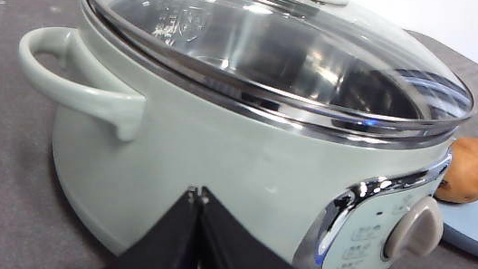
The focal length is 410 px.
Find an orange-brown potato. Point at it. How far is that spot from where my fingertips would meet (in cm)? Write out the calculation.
Where the fingertips would meet: at (197, 200), depth ≈ 13.3 cm
Orange-brown potato: at (461, 185), depth ≈ 38.7 cm
Ahead = object depth - fingertip depth = 38.7 - 13.3 = 25.4 cm
Right of the fingertips ≈ 24.7 cm
Down from the fingertips ≈ 3.7 cm
Straight-line distance = √(ahead² + right² + down²) = √(25.4² + 24.7² + 3.7²) = 35.6 cm
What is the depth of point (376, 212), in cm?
20.0
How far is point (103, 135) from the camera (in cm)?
20.7
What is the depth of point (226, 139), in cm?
17.5
